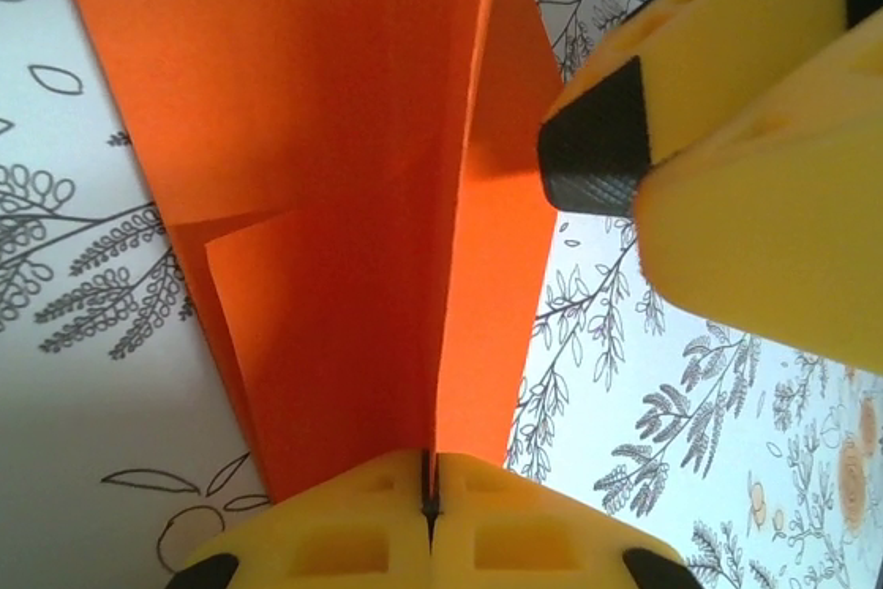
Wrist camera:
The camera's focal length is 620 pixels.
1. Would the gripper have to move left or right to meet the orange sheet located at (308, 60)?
Left.
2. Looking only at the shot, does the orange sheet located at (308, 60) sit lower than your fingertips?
No.
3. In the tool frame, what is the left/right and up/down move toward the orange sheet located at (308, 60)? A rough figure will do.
Left: 1 in; up: 2 in.
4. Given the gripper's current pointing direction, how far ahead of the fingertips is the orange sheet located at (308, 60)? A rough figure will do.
1 in.
